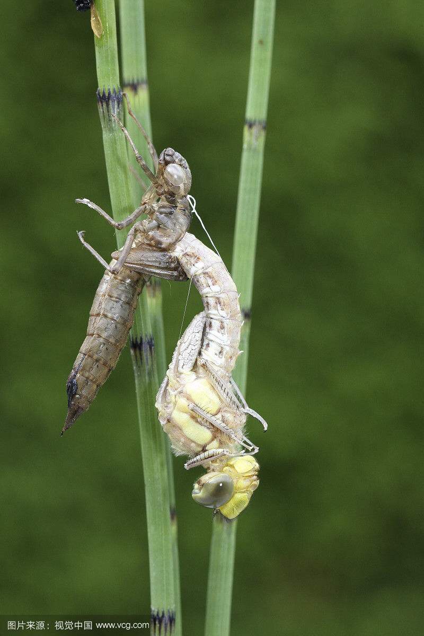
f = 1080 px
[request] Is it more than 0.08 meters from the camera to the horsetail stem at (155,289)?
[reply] yes
